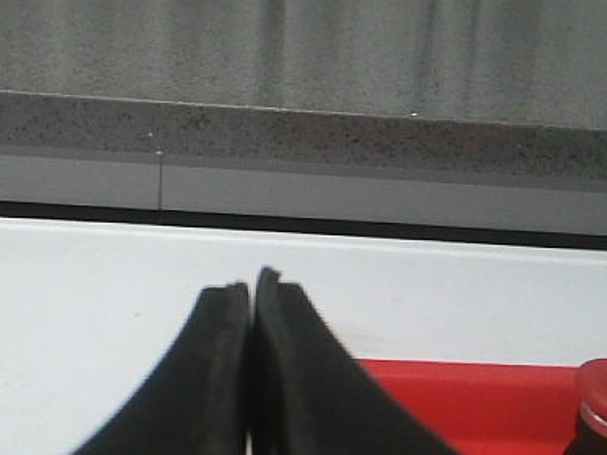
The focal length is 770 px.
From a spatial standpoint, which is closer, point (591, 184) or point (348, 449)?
point (348, 449)

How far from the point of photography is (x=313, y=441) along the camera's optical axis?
3.03 inches

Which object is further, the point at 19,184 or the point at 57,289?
the point at 19,184

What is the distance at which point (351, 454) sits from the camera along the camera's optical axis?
2.95 inches

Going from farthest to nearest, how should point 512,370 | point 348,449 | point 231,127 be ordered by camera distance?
point 231,127 → point 512,370 → point 348,449

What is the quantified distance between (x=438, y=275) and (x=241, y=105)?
0.181 m

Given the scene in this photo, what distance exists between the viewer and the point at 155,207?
1.899 feet

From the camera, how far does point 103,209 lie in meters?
0.578

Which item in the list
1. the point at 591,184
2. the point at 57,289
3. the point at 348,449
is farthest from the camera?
the point at 591,184

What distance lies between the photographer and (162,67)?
60.0cm

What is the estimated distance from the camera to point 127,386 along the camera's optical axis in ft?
1.358

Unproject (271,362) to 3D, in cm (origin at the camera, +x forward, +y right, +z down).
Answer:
(10.0, -0.4, 1.7)

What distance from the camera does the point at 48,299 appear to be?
1.561 ft

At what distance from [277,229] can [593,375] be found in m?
0.299

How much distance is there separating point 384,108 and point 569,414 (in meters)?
0.244

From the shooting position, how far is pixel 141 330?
45.8 cm

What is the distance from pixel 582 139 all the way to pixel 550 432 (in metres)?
0.236

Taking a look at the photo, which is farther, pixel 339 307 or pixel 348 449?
pixel 339 307

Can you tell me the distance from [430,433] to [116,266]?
458 millimetres

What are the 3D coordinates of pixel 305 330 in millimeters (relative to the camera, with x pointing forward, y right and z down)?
(105, 0, 14)

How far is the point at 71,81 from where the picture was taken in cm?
54.9

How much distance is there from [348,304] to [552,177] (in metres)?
0.192

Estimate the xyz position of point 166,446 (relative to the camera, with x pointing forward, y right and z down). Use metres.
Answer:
(0.076, -0.013, 0.021)
